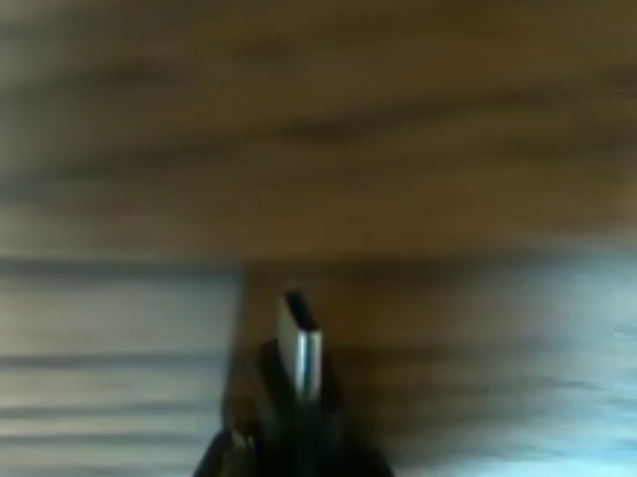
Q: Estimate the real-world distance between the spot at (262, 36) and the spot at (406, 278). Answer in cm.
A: 2.7
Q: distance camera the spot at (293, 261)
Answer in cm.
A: 9.0
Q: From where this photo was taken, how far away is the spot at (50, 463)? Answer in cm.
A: 10.6
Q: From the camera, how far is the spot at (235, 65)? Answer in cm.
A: 8.2
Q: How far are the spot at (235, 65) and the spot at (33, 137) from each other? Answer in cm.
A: 2.1
